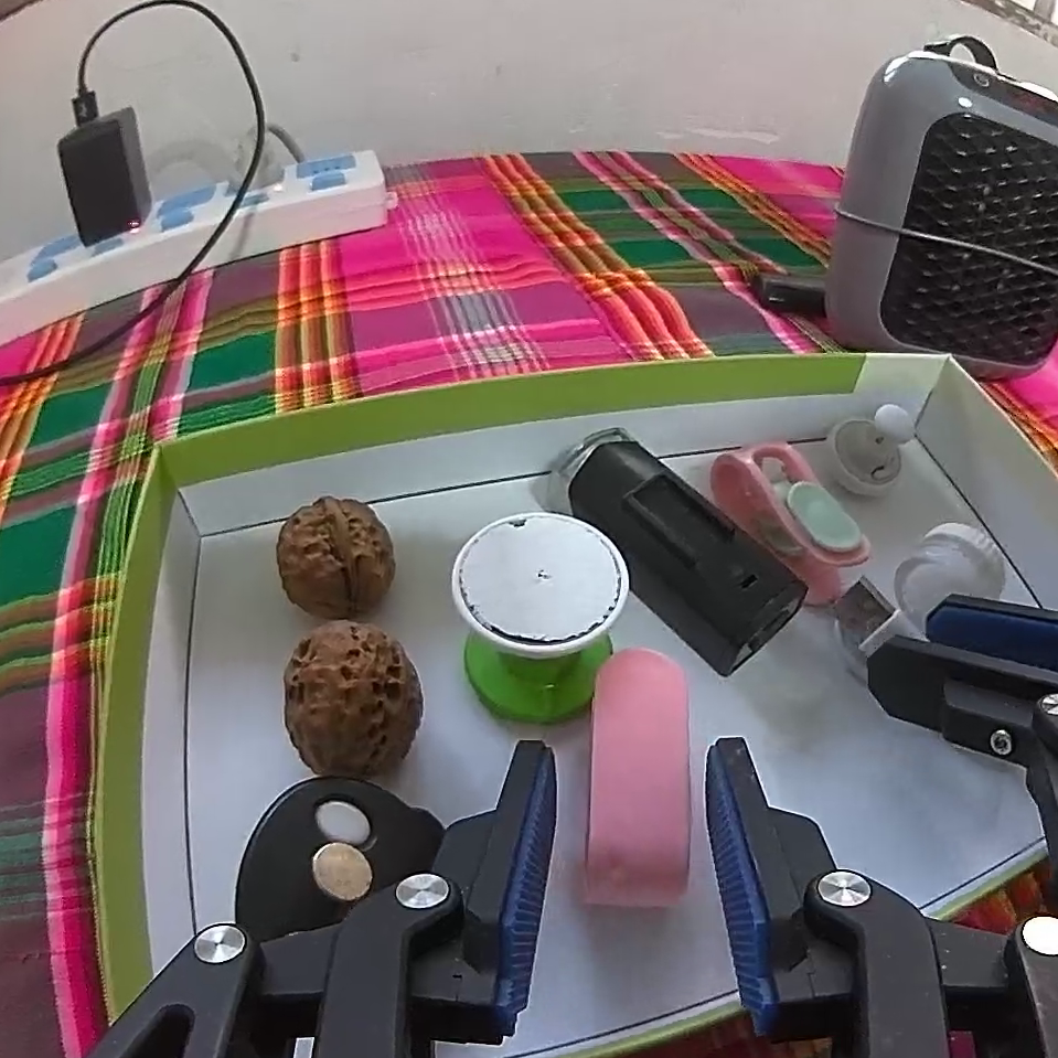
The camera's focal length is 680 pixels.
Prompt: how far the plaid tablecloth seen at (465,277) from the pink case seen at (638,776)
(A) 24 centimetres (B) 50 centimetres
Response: (A)

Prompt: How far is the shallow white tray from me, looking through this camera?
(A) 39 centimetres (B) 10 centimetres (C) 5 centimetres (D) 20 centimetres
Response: (D)

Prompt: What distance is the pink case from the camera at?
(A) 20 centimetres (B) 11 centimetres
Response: (B)

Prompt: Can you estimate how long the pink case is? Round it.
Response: 5 centimetres

